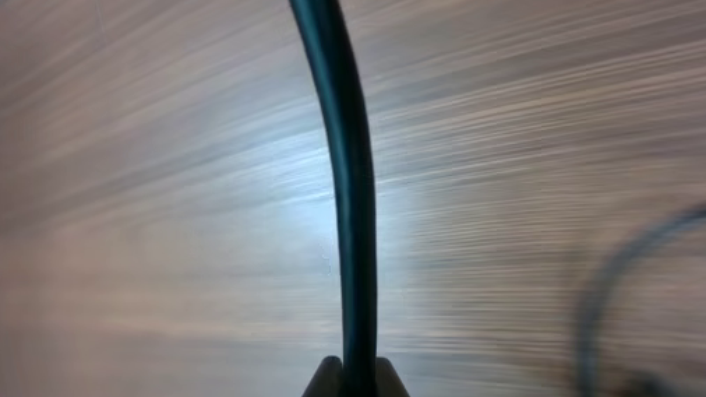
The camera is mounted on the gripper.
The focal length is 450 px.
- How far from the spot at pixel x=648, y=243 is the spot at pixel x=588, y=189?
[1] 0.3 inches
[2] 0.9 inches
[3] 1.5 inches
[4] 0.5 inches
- [3]
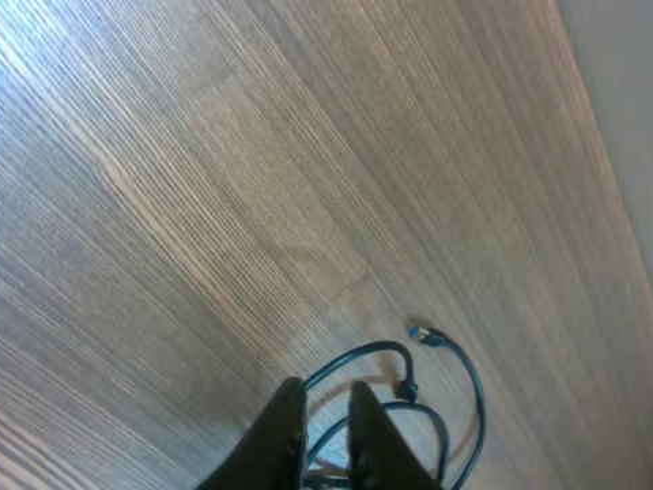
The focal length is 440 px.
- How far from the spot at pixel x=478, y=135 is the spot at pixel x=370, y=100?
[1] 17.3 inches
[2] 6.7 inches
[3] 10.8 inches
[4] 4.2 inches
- [4]
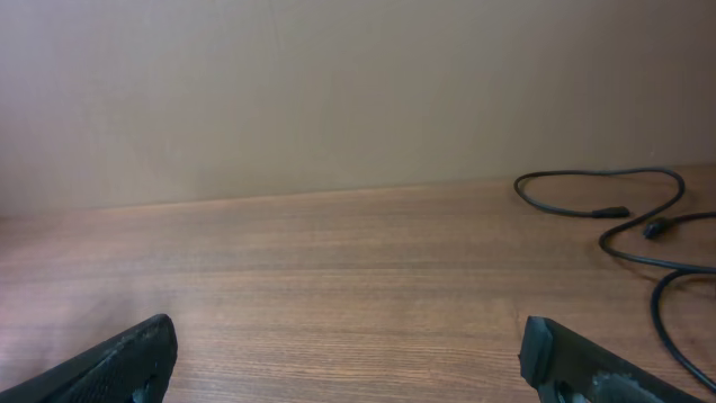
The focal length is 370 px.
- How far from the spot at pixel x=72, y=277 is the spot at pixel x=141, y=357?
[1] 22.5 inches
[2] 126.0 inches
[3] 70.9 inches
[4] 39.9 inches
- [1]
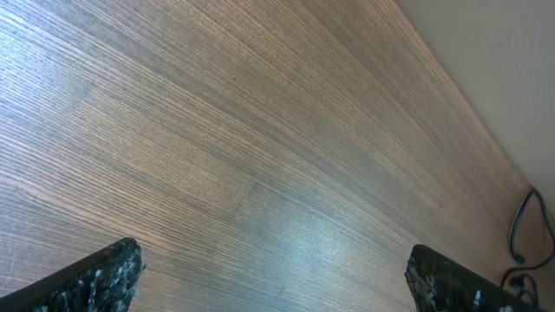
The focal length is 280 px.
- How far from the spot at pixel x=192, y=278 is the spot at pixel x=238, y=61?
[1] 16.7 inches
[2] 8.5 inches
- [2]
